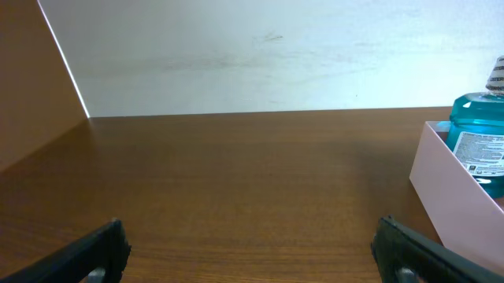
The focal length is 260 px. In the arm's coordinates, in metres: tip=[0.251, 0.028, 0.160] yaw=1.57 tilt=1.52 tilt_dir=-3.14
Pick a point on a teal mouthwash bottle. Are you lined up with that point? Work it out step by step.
Teal mouthwash bottle: pixel (475, 141)
Spot straight below the gripper: below the image
Gap right in the image ≈ 0.246 m
Gap up in the image ≈ 0.183 m
Image right, in the arm's axes = (cos(yaw), sin(yaw)) = (cos(1.57), sin(1.57)) = (0.001, 1.000)
Image up, in the arm's axes = (-sin(yaw), cos(yaw)) = (-1.000, 0.001)
Move = gap right × image right + gap up × image up = 0.246 × (0.001, 1.000) + 0.183 × (-1.000, 0.001) = (-0.183, 0.246) m
Goal = tip + move = (0.251, 0.028) + (-0.183, 0.246) = (0.068, 0.274) m
Length of the move = √((-0.183)² + 0.246²) = 0.307 m
Lined up (within 0.02 m)? 0.307 ≥ 0.02, so no
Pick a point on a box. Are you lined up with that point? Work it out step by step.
Box: pixel (466, 215)
Spot straight below the gripper: below the image
Gap right in the image ≈ 0.190 m
Gap up in the image ≈ 0.105 m
Image right, in the arm's axes = (cos(yaw), sin(yaw)) = (cos(1.57), sin(1.57)) = (0.001, 1.000)
Image up, in the arm's axes = (-sin(yaw), cos(yaw)) = (-1.000, 0.001)
Move = gap right × image right + gap up × image up = 0.190 × (0.001, 1.000) + 0.105 × (-1.000, 0.001) = (-0.105, 0.190) m
Goal = tip + move = (0.251, 0.028) + (-0.105, 0.190) = (0.146, 0.218) m
Length of the move = √((-0.105)² + 0.190²) = 0.217 m
Lined up (within 0.02 m)? 0.217 ≥ 0.02, so no
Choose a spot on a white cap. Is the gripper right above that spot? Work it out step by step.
White cap: pixel (492, 85)
Spot straight below the gripper: below the image
Gap right in the image ≈ 0.248 m
Gap up in the image ≈ 0.191 m
Image right, in the arm's axes = (cos(yaw), sin(yaw)) = (cos(1.57), sin(1.57)) = (0.001, 1.000)
Image up, in the arm's axes = (-sin(yaw), cos(yaw)) = (-1.000, 0.001)
Move = gap right × image right + gap up × image up = 0.248 × (0.001, 1.000) + 0.191 × (-1.000, 0.001) = (-0.191, 0.248) m
Goal = tip + move = (0.251, 0.028) + (-0.191, 0.248) = (0.060, 0.276) m
Length of the move = √((-0.191)² + 0.248²) = 0.313 m
Lined up (within 0.02 m)? 0.313 ≥ 0.02, so no
